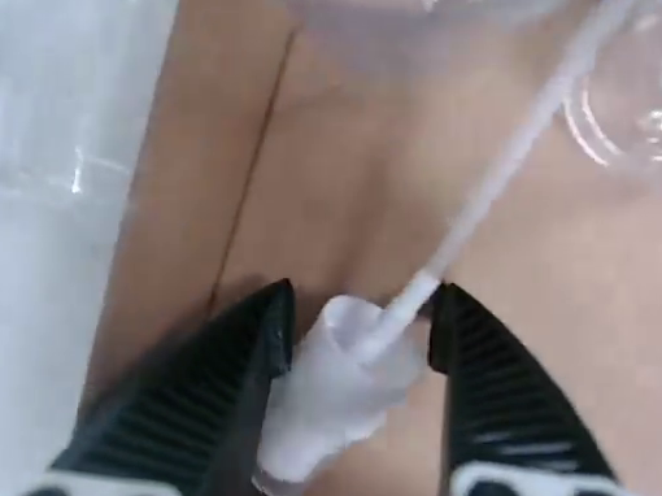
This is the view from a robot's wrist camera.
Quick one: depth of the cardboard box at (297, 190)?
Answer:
Close to 134 mm.
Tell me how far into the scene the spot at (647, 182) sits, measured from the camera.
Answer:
The spot at (647, 182) sits about 122 mm away.
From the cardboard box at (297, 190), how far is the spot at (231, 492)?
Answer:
About 64 mm, straight-line.
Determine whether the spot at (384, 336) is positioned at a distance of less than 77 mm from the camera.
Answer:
no
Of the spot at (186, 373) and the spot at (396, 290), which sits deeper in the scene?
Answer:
It's the spot at (396, 290).
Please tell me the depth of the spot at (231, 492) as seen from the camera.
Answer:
Around 99 mm.
